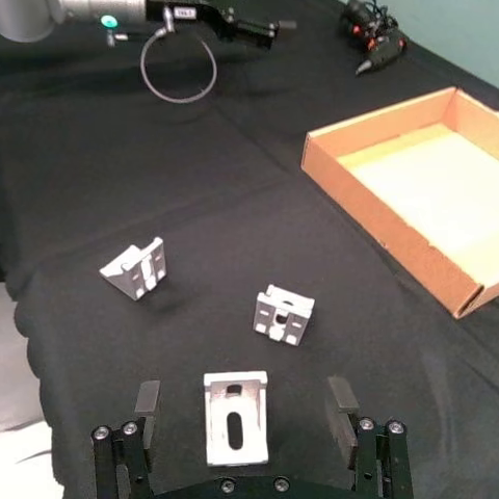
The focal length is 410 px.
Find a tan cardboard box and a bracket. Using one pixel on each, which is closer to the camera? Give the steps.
Tan cardboard box: at (435, 172), depth ~ 41.2 cm
Bracket: at (134, 272), depth ~ 28.1 cm
Compare the depths: 28.1 < 41.2
Answer: bracket
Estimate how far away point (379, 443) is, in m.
0.132
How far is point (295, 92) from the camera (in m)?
0.509
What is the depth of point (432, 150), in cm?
43.5
